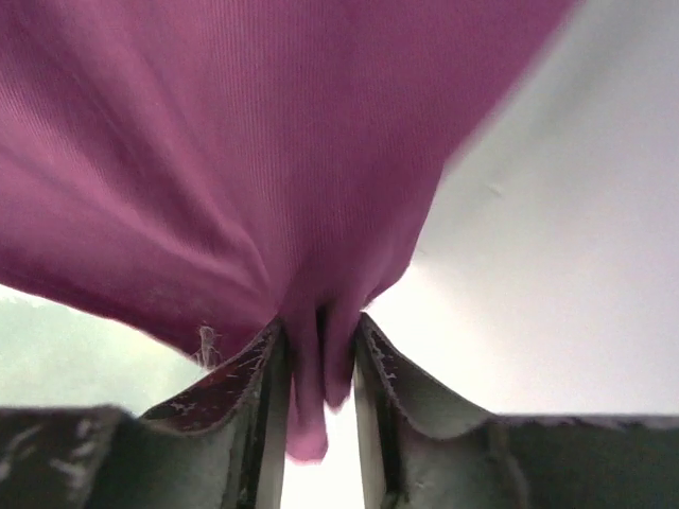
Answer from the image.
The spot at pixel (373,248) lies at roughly 5.7in from the camera.
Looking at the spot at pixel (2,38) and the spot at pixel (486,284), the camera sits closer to the spot at pixel (2,38).
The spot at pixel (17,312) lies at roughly 11.4in from the camera.
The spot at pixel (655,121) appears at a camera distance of 6.4in.
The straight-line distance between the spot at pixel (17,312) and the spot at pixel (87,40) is 8.7in.
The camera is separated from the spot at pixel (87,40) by 5.6in.
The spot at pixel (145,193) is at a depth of 6.6in.
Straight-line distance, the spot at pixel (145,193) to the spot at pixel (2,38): 2.4in.
